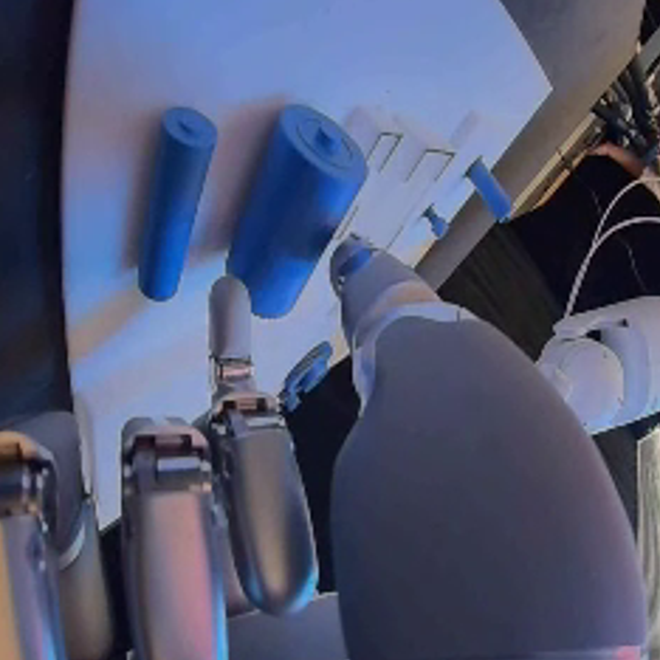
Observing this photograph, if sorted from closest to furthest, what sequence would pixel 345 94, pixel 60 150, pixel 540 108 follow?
1. pixel 60 150
2. pixel 345 94
3. pixel 540 108

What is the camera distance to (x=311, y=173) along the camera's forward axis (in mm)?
107

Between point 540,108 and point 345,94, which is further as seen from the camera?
point 540,108

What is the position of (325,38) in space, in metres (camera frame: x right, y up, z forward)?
(-0.001, 0.072, 0.105)

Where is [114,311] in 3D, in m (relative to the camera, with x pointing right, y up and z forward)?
(-0.075, 0.006, 0.121)

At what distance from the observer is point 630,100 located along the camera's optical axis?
0.60 meters

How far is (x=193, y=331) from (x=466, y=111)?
0.18 metres

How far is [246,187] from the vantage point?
131 millimetres

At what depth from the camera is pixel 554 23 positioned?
8.15 inches

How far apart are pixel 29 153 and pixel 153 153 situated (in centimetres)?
3.2

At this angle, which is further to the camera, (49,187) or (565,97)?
(565,97)

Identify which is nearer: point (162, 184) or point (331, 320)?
point (162, 184)

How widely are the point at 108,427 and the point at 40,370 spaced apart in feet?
0.20

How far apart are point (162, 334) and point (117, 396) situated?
35 millimetres

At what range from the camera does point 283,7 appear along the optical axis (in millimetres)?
88

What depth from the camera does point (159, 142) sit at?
84 millimetres

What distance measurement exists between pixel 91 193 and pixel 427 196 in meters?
0.21

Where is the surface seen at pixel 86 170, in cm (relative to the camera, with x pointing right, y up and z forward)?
(-5.9, 3.3, 7.9)

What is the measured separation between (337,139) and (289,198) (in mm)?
21

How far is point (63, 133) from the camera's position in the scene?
69 mm

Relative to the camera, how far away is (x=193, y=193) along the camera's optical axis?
0.300 feet

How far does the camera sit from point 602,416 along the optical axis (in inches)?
12.36

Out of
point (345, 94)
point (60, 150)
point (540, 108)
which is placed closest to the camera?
point (60, 150)
